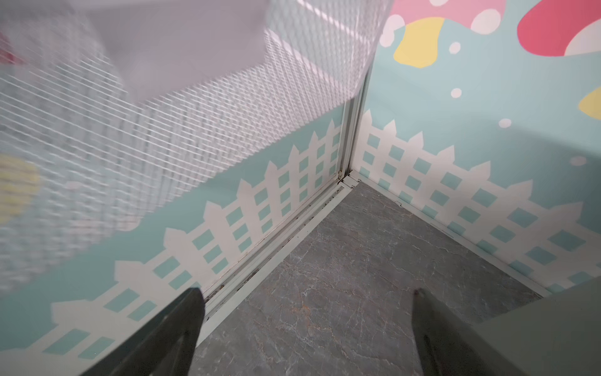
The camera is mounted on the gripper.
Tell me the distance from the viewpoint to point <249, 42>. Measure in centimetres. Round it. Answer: 8 cm
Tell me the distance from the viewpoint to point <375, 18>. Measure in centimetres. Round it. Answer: 13 cm
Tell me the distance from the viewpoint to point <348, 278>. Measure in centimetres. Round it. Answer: 39 cm
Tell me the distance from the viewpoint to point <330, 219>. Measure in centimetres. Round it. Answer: 48 cm
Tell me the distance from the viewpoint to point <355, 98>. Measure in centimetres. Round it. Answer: 45 cm
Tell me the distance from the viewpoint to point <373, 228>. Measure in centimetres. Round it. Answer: 46 cm
